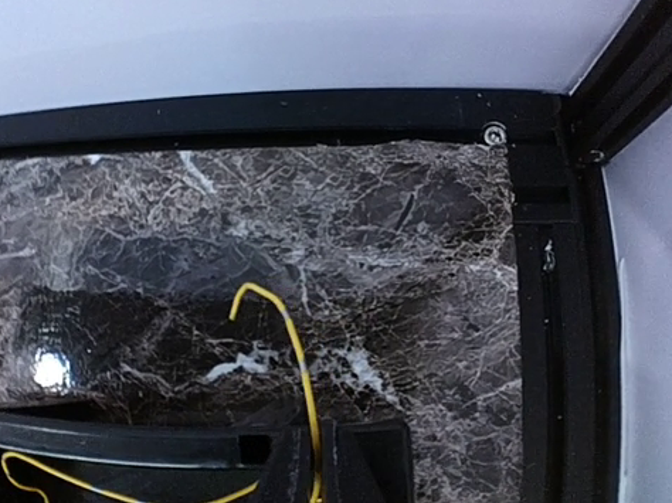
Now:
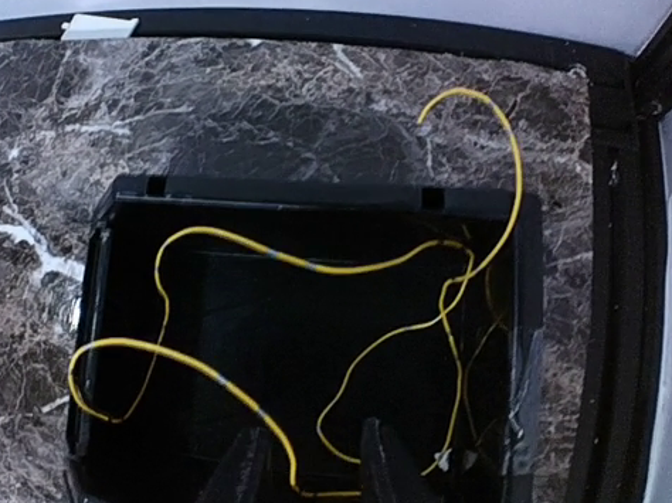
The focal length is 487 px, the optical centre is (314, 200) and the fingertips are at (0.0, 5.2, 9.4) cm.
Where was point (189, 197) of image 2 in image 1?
out of view
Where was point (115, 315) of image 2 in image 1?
out of view
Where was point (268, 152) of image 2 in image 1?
[117, 302]
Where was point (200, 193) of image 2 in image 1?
out of view
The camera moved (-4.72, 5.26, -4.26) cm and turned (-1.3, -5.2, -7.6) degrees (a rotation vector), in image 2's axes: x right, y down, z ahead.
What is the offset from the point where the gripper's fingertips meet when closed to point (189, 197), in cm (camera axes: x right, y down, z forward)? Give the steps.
Match in image 1: out of view, so can't triangulate
Depth by eye ~ 15.3 cm
Right of the camera = (x - centre x) * depth / focal length = (189 - 314) * 15.3 / 487 = -3.9 cm
Down from the camera = (y - centre y) * depth / focal length = (197 - 200) * 15.3 / 487 = -0.1 cm
From the fingertips = (right, down, depth) - fingertips = (-3.9, -0.1, 15.3) - (0.0, 5.2, 9.4) = (-3.9, -5.3, 5.9) cm
Would the fingertips close on that exact spot? no
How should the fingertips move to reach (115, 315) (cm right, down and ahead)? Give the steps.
Match in image 1: out of view, so can't triangulate
Depth by eye ~ 19.0 cm
Right of the camera ~ -8.4 cm
Down from the camera ~ 4.8 cm
From the fingertips = (right, down, depth) - fingertips = (-8.4, 4.8, 19.0) - (0.0, 5.2, 9.4) = (-8.4, -0.4, 9.6) cm
Would the fingertips close on that exact spot? no
